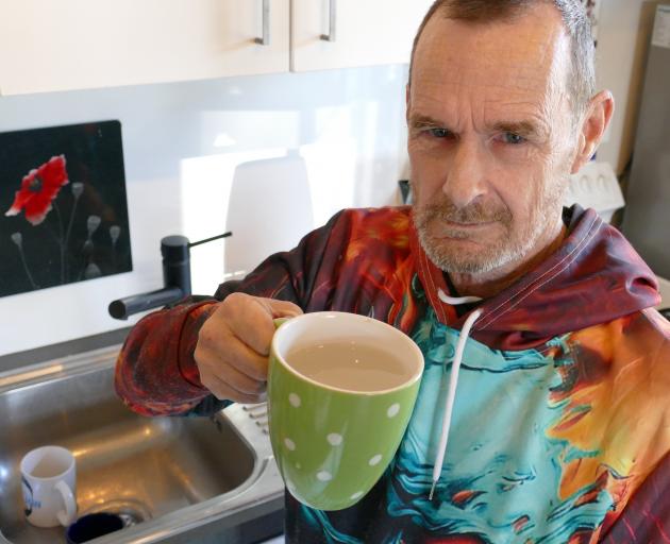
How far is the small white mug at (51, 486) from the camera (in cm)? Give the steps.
Opposite edges: (48, 445), (48, 527)
Real span ≈ 13.7 cm
Apparent span = 527 - 445 = 82 px
Focal length ≈ 790 px
Depth = focal length * real span / apparent span = 790 * 13.7 / 82 = 132.0 cm
